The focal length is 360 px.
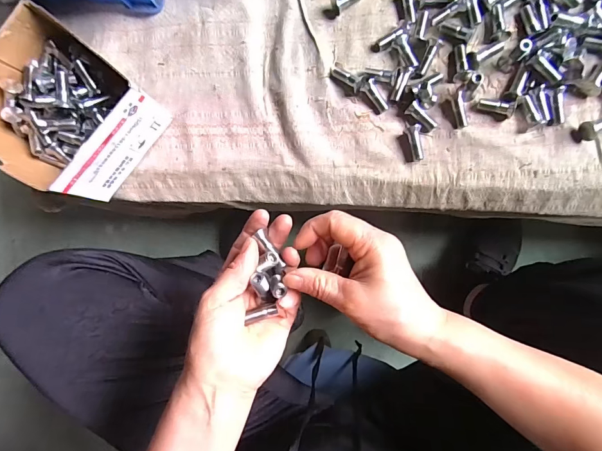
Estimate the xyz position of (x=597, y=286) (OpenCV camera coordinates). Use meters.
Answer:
(0.263, 0.054, 0.306)

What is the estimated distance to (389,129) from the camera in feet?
1.28

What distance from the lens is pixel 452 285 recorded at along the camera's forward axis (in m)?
0.63

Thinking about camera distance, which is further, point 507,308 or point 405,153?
point 507,308

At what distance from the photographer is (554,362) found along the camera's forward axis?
0.23m

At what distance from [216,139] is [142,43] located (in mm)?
150

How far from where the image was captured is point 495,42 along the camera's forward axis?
1.212 ft

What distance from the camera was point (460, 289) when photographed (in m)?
0.62

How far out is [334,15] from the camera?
0.40m

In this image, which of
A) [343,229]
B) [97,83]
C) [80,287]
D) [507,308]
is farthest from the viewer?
[507,308]

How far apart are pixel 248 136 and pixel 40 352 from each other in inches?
11.66

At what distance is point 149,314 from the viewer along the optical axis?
37.9 centimetres

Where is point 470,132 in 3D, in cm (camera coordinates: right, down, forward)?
(17.8, -9.7, 37.1)

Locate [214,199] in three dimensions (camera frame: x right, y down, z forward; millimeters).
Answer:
(-101, -29, 428)

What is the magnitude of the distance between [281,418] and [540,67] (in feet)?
1.52

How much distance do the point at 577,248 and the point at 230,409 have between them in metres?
0.61

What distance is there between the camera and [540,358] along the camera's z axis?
9.25 inches

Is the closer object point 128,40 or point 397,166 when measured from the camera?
point 397,166

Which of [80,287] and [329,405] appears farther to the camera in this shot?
[329,405]

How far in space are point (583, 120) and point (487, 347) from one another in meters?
0.28

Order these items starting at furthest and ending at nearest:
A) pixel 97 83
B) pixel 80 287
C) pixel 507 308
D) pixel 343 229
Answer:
pixel 507 308 → pixel 97 83 → pixel 80 287 → pixel 343 229

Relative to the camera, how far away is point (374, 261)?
23.7 cm

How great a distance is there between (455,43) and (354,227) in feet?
0.86
